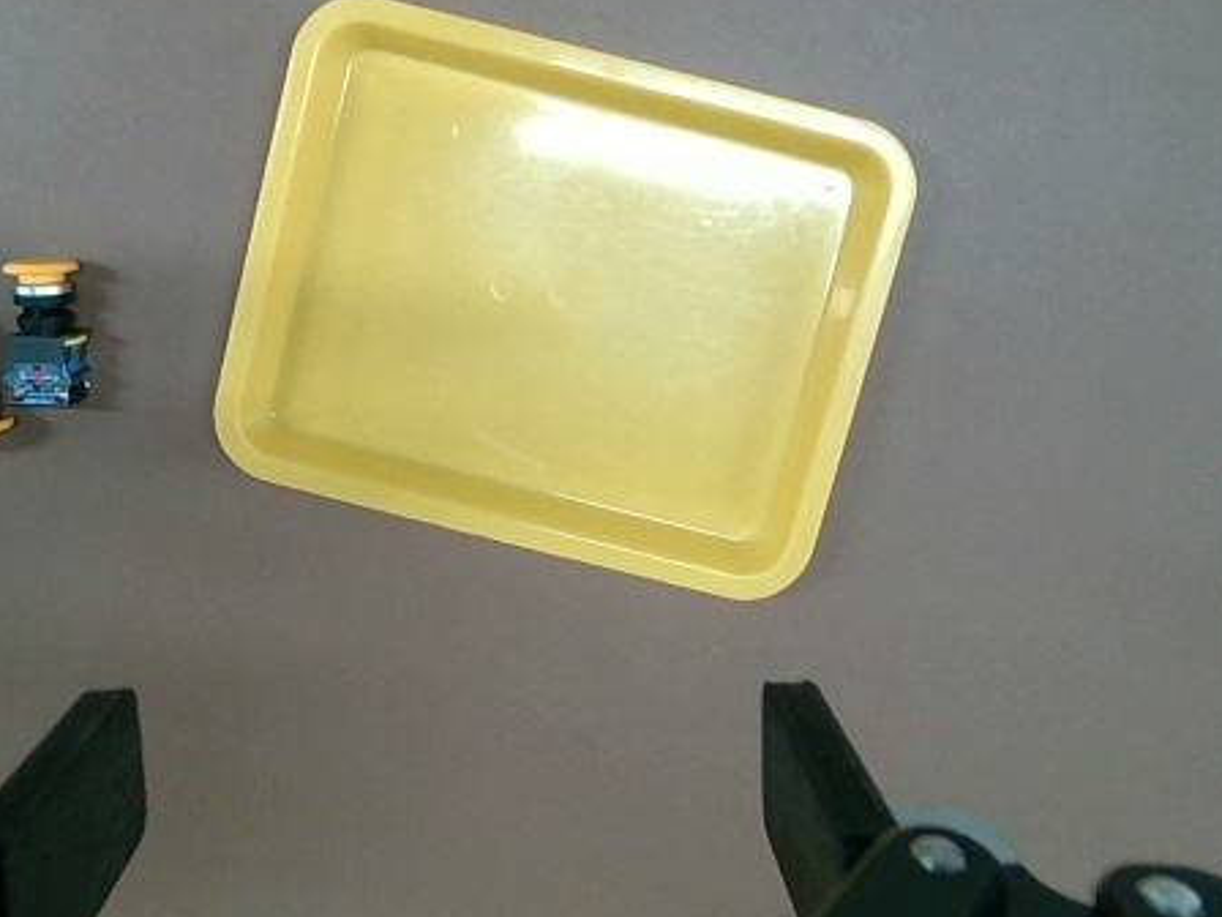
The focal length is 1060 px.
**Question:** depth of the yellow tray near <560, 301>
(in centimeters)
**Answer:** 58.1 cm

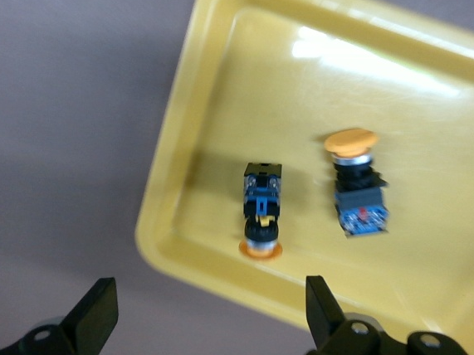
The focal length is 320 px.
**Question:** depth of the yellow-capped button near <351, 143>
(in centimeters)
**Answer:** 24.0 cm

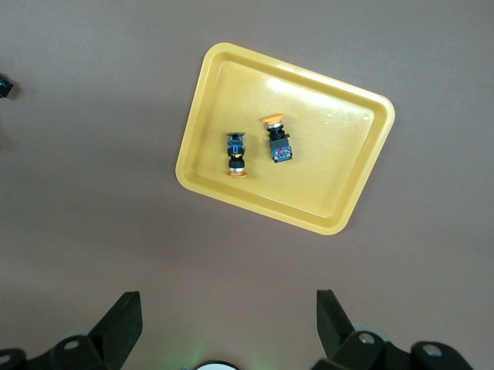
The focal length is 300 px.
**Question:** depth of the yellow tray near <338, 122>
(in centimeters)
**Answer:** 52.4 cm

